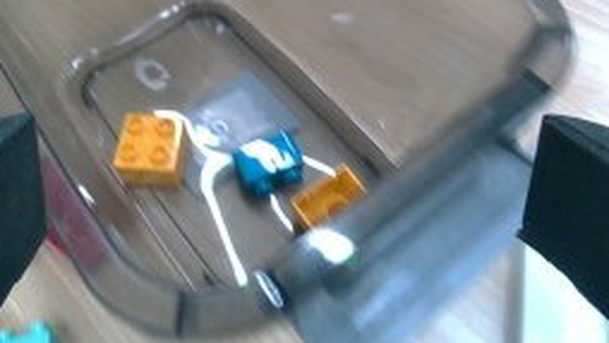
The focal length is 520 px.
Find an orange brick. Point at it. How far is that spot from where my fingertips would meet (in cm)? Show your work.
Where the fingertips would meet: at (282, 130), depth: about 11.2 cm
Orange brick: at (147, 159), depth: about 26.2 cm
Forward = object depth - fingertip depth = 26.2 - 11.2 = 15.0 cm
Right of the fingertips: about -5.6 cm
Down from the fingertips: about 2.3 cm
Distance = sqrt(forward^2 + right^2 + down^2) = sqrt(15.0^2 + (-5.6)^2 + 2.3^2) = 16.2 cm
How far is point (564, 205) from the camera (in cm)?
8.1
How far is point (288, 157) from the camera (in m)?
0.266
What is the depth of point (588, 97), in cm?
29.0
